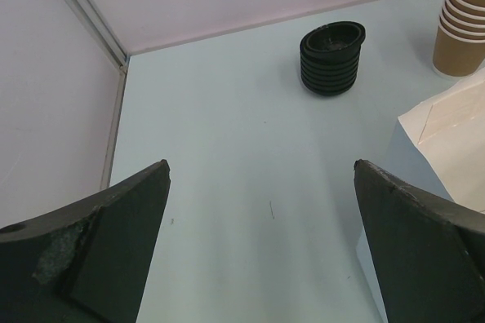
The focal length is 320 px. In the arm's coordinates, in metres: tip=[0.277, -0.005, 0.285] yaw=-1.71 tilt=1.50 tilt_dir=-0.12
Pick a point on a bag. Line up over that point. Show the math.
Bag: pixel (456, 145)
Where the gripper would land: (304, 280)
Error right in the image ≈ 0.135 m
Error up in the image ≈ 0.060 m
Image right, in the arm's axes = (cos(yaw), sin(yaw)) = (cos(-1.71), sin(-1.71)) = (-0.139, -0.990)
Image up, in the arm's axes = (-sin(yaw), cos(yaw)) = (0.990, -0.139)
Move = error right * image right + error up * image up = 0.135 * (-0.139, -0.990) + 0.060 * (0.990, -0.139) = (0.041, -0.142) m
Target = tip + move = (0.277, -0.005) + (0.041, -0.142) = (0.318, -0.147) m
Distance to move = sqrt(0.041^2 + (-0.142)^2) = 0.148 m
Already lined up (within 0.02 m)? 0.148 >= 0.02, so no
